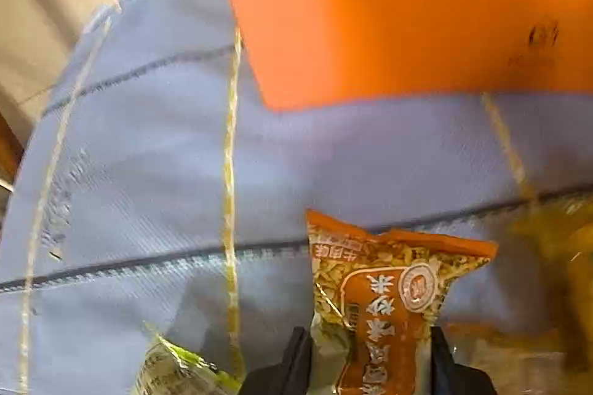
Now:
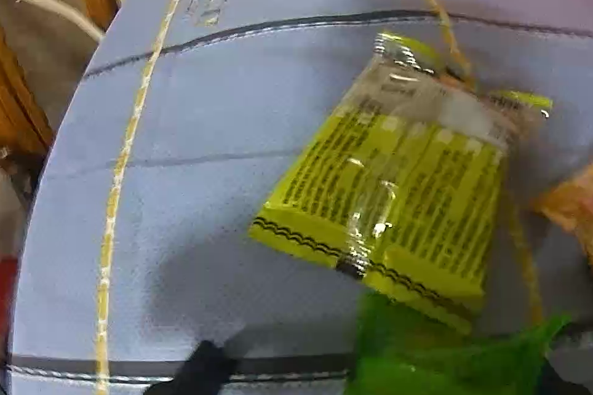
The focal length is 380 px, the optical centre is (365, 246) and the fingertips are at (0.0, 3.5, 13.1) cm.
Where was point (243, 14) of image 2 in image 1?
[84, 241]
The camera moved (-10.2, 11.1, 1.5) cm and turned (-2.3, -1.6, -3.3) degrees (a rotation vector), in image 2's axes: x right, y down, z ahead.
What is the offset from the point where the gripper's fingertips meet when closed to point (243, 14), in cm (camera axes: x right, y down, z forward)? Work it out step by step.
In image 1: (84, 241)
Lens distortion: too large to triangulate
Estimated depth ≈ 17.7 cm
Right of the camera ≈ -6.9 cm
Down from the camera ≈ -13.1 cm
Offset = (right, down, depth) − fingertips = (-6.9, -13.1, 17.7) − (0.0, 3.5, 13.1) = (-6.9, -16.6, 4.6) cm
Is that point where the fingertips would close? no
